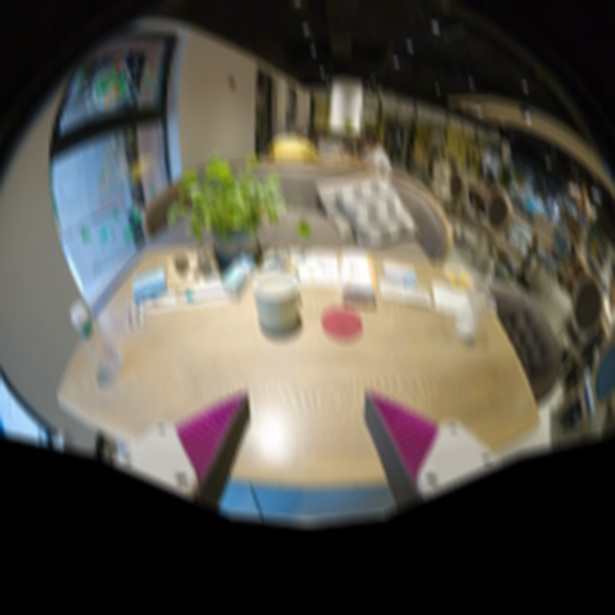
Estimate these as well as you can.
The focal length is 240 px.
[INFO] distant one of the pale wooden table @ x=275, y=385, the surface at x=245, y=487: surface at x=245, y=487
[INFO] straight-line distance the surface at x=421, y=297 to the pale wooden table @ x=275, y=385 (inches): 17
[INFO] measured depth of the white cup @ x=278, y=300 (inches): 16
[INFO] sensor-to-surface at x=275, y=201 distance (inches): 21
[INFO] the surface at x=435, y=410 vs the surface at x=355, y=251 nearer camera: surface at x=435, y=410
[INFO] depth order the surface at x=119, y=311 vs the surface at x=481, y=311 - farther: surface at x=119, y=311
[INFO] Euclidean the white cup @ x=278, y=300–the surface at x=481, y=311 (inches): 17
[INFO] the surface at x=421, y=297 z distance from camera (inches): 23
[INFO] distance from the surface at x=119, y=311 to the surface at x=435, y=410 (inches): 30
